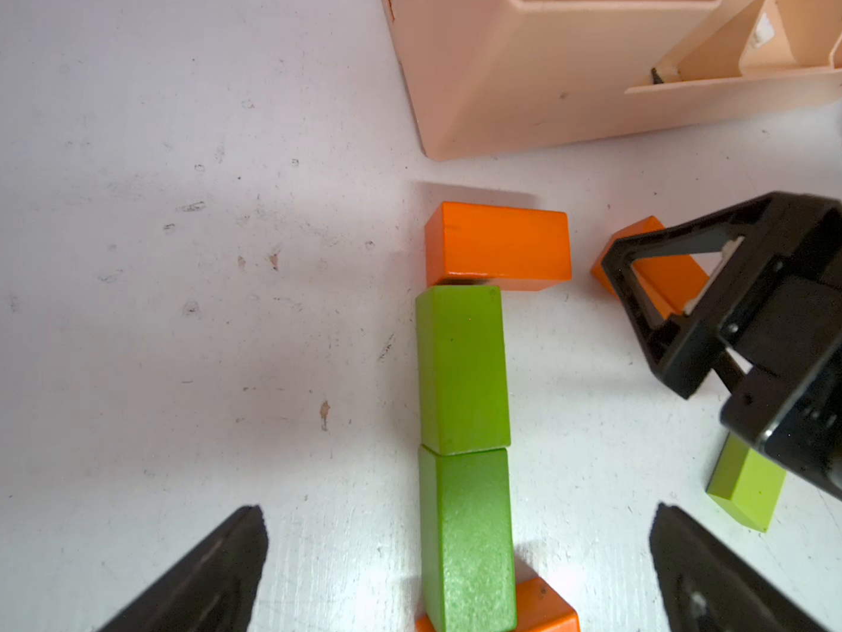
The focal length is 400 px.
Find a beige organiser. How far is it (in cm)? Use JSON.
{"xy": [537, 42], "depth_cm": 12.1}
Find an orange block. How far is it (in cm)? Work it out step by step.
Pixel: (505, 247)
Endpoints: (496, 285), (500, 207)
Size in the image = sqrt((500 - 496)**2 + (285 - 207)**2) = 78 px
True size ~ 3.1 cm
Depth = focal length * true size / size in the image = 400 * 3.1 / 78 = 15.9 cm
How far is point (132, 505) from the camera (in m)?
0.140
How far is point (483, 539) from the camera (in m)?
0.148
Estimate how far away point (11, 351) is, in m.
0.136
